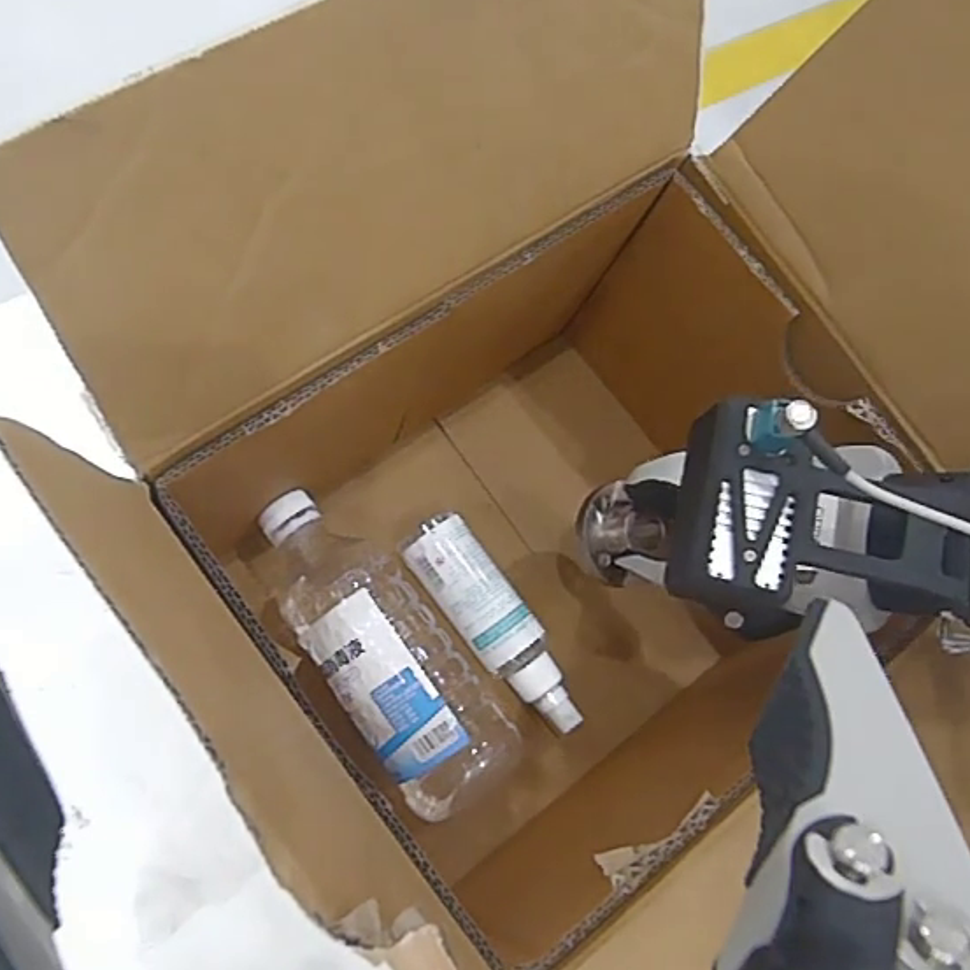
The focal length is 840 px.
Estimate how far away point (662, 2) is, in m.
0.338
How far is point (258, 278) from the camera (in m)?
0.297
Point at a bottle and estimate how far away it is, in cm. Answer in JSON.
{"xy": [395, 672], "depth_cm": 40.6}
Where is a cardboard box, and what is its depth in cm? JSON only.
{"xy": [404, 253], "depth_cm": 33.1}
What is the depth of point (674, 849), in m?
0.319
